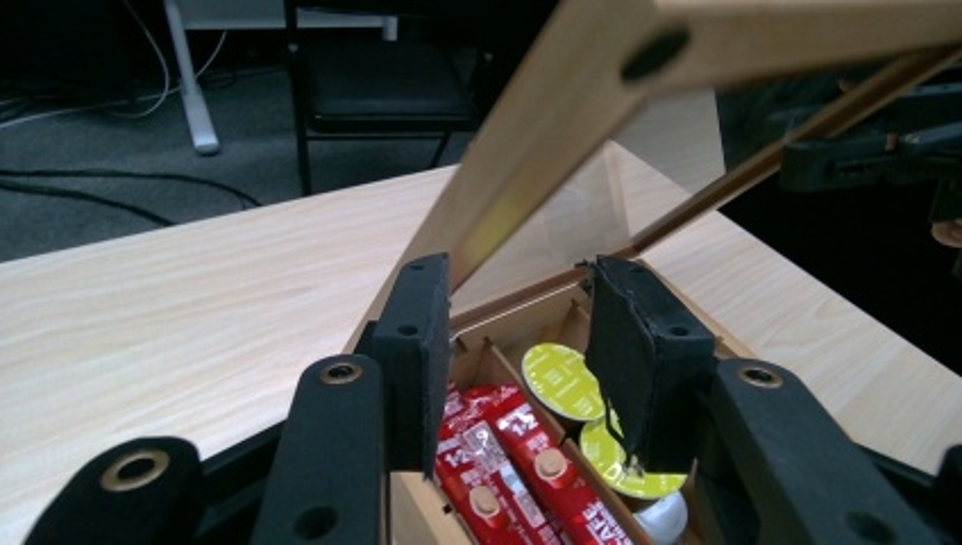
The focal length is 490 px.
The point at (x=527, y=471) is 2.6 in above the tabletop.
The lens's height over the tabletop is 11.4 in.
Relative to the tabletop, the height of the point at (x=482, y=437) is 2.7 in.
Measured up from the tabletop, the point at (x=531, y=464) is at 2.7 in.
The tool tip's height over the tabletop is 8.3 in.
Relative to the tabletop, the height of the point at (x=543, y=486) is 2.7 in.
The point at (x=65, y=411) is 0.0 in above the tabletop.
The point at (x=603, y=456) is 2.8 in above the tabletop.
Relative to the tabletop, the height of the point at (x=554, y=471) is 2.8 in.
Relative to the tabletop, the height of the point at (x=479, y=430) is 2.7 in.
